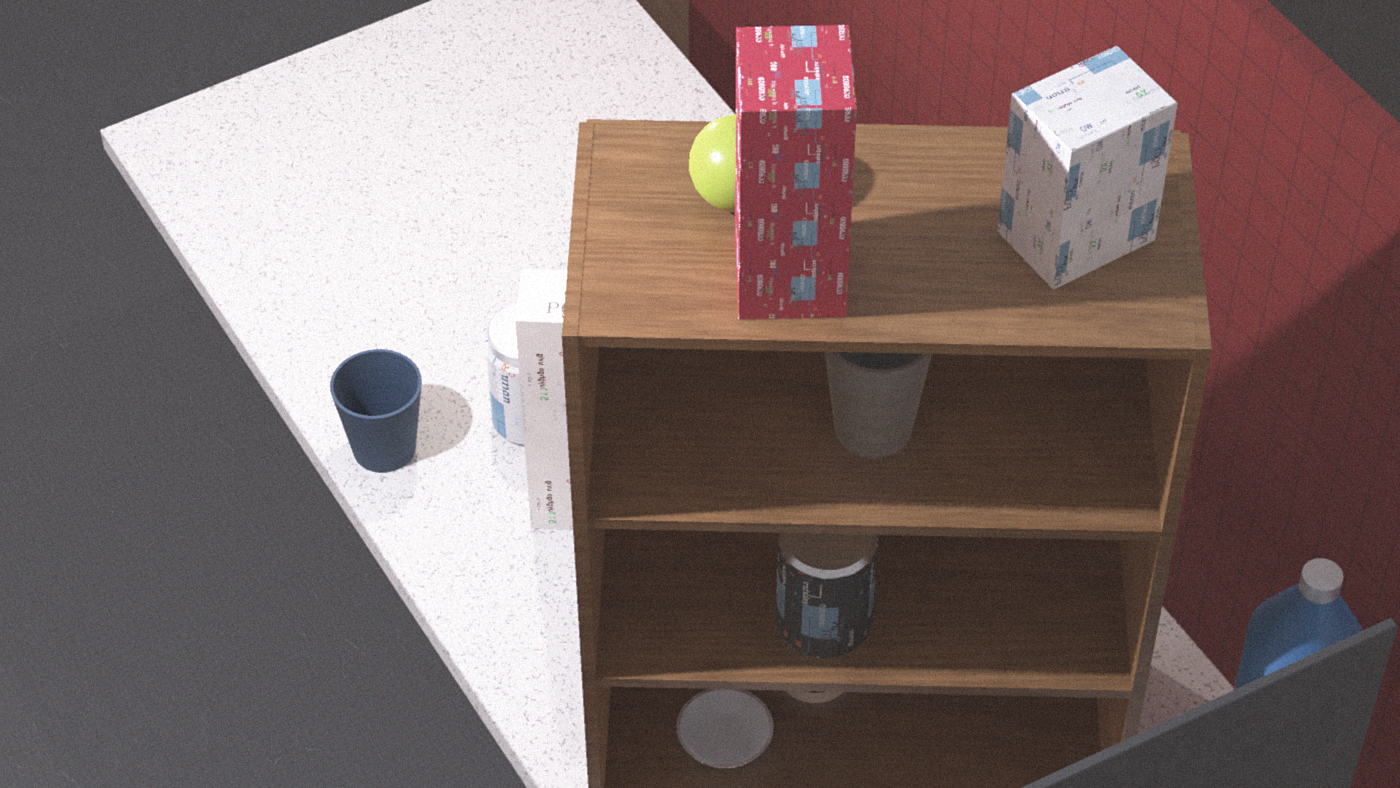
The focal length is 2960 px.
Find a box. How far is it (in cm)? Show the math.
Pixel: (1085, 166)
Endpoints: (1075, 278), (1098, 54)
Size in the image = sqrt((1098 - 1075)^2 + (278 - 54)^2) = 225 px
True size ≈ 15.1 cm
Depth = focal length * true size / size in the image = 2960 * 15.1 / 225 = 198.6 cm
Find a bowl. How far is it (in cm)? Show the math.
Pixel: (724, 727)
Endpoints: (677, 728), (772, 728)
Size in the image = 772 - 677 = 95 px
True size ≈ 7.8 cm
Depth = focal length * true size / size in the image = 2960 * 7.8 / 95 = 243.0 cm
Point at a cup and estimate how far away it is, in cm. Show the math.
Pixel: (378, 407)
Endpoints: (376, 349), (376, 471)
Size in the image = 471 - 349 = 122 px
True size ≈ 10.8 cm
Depth = focal length * true size / size in the image = 2960 * 10.8 / 122 = 262.0 cm
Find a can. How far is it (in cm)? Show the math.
Pixel: (825, 591)
Endpoints: (777, 594), (873, 597)
Size in the image = sqrt((873 - 777)^2 + (597 - 594)^2) = 96 px
True size ≈ 7.2 cm
Depth = focal length * true size / size in the image = 2960 * 7.2 / 96 = 222.0 cm
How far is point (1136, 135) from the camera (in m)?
1.907
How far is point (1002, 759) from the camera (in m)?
2.431
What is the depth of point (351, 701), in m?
3.265
